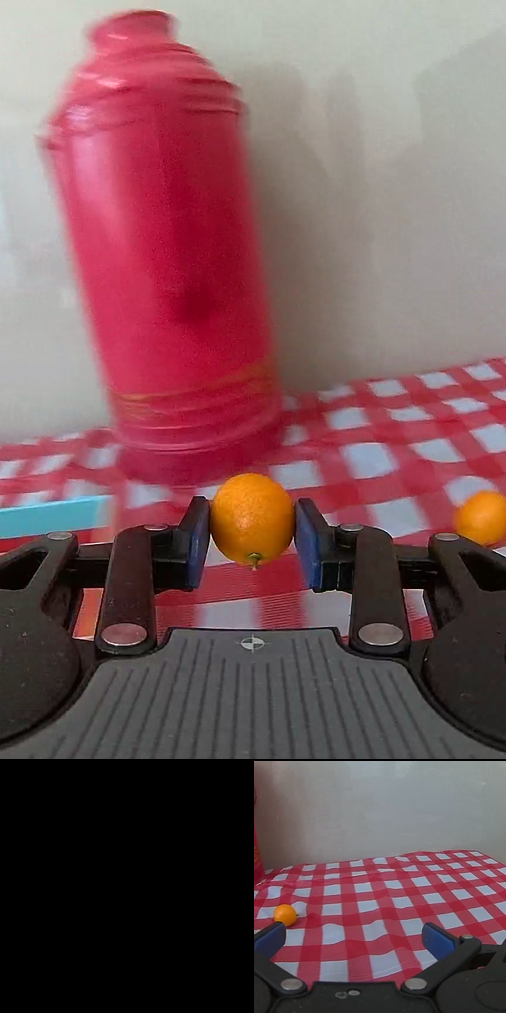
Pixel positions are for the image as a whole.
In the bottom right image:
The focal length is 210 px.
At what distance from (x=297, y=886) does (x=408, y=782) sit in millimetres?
353

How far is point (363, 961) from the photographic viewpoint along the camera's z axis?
219 mm

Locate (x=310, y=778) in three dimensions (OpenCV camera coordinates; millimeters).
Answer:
(-155, -247, 415)

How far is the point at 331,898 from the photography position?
0.340 metres

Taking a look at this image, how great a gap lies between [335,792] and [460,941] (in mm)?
446

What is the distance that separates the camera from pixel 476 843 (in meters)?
0.575

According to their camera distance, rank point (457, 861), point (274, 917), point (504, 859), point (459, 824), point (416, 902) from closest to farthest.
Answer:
point (274, 917), point (416, 902), point (457, 861), point (459, 824), point (504, 859)

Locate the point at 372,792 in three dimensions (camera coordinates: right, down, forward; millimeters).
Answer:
(-13, -222, 460)

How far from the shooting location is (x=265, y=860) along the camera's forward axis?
1.537 feet

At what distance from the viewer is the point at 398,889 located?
0.366 m

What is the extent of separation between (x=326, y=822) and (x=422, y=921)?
12.88 inches

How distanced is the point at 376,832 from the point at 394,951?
345 millimetres

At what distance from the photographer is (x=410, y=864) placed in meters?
0.465

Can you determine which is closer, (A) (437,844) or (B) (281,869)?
(B) (281,869)

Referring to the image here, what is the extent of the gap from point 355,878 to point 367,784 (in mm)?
226

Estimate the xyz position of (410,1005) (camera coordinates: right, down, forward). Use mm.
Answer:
(9, 33, 51)

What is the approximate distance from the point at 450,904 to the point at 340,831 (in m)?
0.308

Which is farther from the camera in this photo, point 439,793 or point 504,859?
point 504,859

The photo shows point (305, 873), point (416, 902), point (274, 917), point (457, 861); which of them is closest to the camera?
point (274, 917)

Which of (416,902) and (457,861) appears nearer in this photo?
(416,902)

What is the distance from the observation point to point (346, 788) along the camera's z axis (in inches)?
17.48

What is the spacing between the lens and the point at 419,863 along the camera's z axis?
0.470 m

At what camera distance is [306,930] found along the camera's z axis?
263 mm
